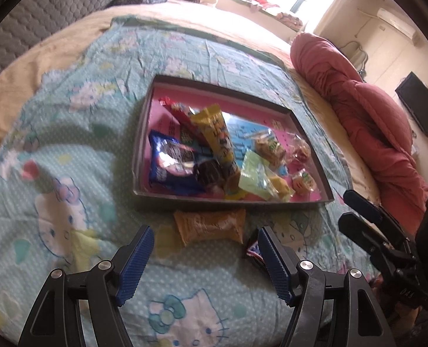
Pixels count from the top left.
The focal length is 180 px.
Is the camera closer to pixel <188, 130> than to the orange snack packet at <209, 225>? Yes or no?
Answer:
No
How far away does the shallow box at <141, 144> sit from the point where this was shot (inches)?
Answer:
7.7 inches
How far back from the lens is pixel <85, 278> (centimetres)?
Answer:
5.8 centimetres
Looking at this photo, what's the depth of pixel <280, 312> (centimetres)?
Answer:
15.8 centimetres
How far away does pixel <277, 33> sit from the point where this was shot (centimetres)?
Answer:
210.3 centimetres
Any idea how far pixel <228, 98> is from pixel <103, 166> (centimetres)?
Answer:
25.2 centimetres
